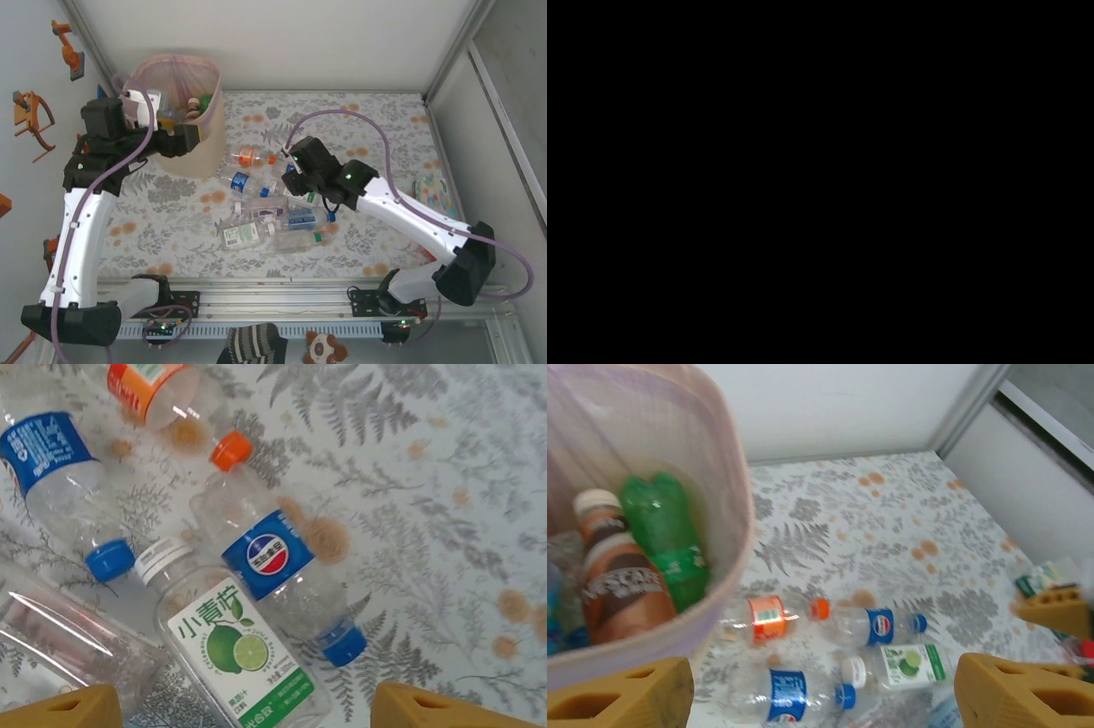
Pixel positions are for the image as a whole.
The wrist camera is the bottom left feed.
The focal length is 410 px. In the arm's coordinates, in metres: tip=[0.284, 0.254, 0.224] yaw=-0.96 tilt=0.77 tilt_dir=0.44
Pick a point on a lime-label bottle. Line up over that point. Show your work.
Lime-label bottle: at (238, 666)
Where the gripper would land: (203, 691)
Gap right in the picture ≈ 0.022 m
Gap up in the picture ≈ 0.015 m
Picture right, in the arm's axes = (cos(yaw), sin(yaw)) = (cos(-0.96), sin(-0.96)) = (0.574, -0.819)
Picture up, in the arm's axes = (-sin(yaw), cos(yaw)) = (0.819, 0.574)
Move = gap right × picture right + gap up × picture up = 0.022 × (0.574, -0.819) + 0.015 × (0.819, 0.574) = (0.025, -0.009) m
Goal = tip + move = (0.284, 0.254) + (0.025, -0.009) = (0.309, 0.245) m
Length of the move = √(0.025² + (-0.009)²) = 0.027 m
Lined up before the move (within 0.02 m)? 0.027 ≥ 0.02, so no
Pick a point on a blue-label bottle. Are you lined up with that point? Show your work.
Blue-label bottle: at (276, 565)
Where the gripper would land: (203, 691)
Gap right in the picture ≈ 0.045 m
Gap up in the picture ≈ 0.078 m
Picture right, in the arm's axes = (cos(yaw), sin(yaw)) = (cos(-0.96), sin(-0.96)) = (0.574, -0.819)
Picture up, in the arm's axes = (-sin(yaw), cos(yaw)) = (0.819, 0.574)
Move = gap right × picture right + gap up × picture up = 0.045 × (0.574, -0.819) + 0.078 × (0.819, 0.574) = (0.090, 0.008) m
Goal = tip + move = (0.284, 0.254) + (0.090, 0.008) = (0.374, 0.262) m
Length of the move = √(0.090² + 0.008²) = 0.090 m
Lined up (within 0.02 m)? 0.090 ≥ 0.02, so no
